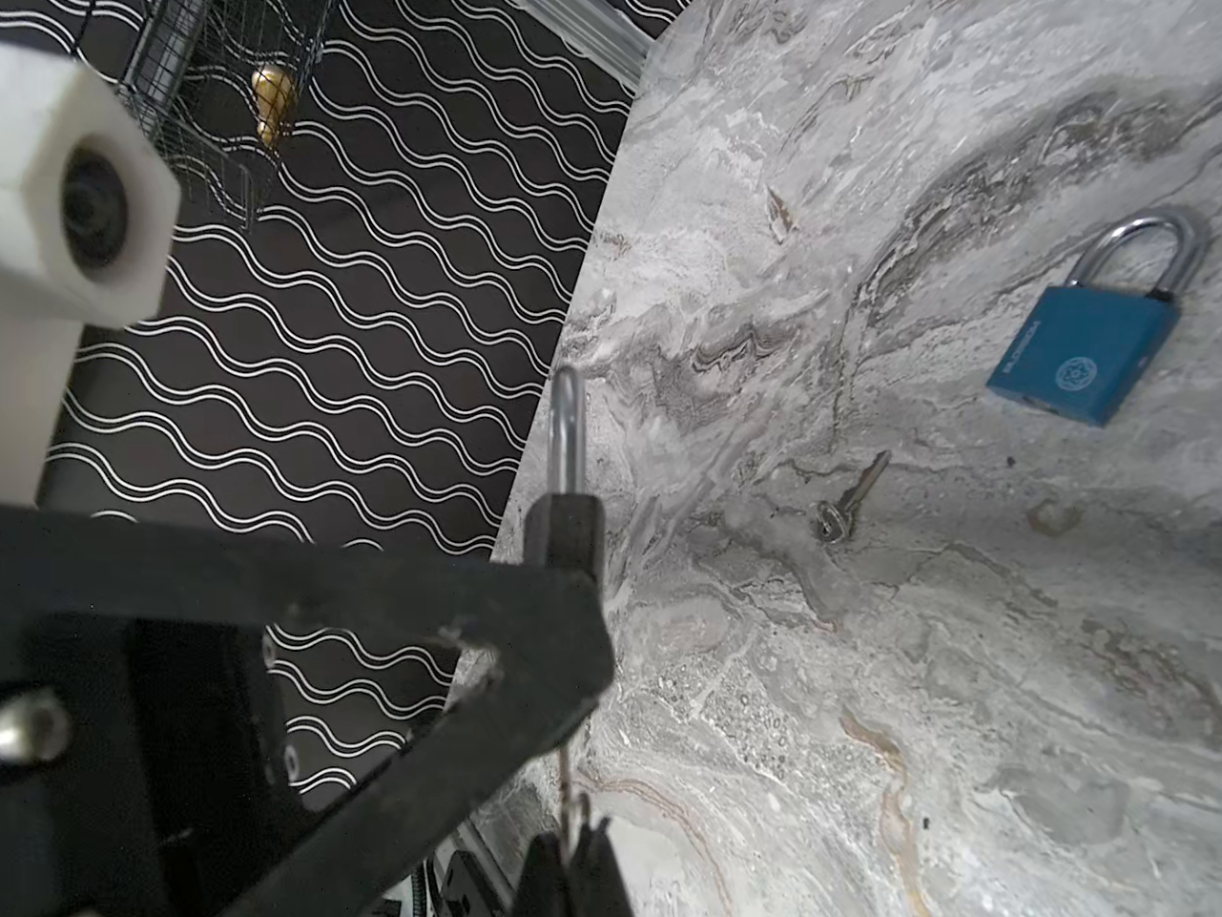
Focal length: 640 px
In top-left-origin pixel coordinates, is the y of the padlock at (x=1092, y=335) minus the y of the small silver key at (x=832, y=526) negative or positive? Format: JSON
Answer:
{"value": "negative"}
To touch the padlock and then the small silver key at (x=832, y=526), should the gripper travel to the right or left? Format: JSON
Answer:
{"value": "left"}
If this photo were cut into a left photo and a right photo, which one, left or right, would the small silver key at (x=832, y=526) mostly fit into? Format: JSON
Answer:
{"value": "right"}
Turn the image a quarter turn counterclockwise. Which of the padlock or the small silver key at (x=832, y=526) would then be further right? Format: JSON
Answer:
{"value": "the small silver key"}
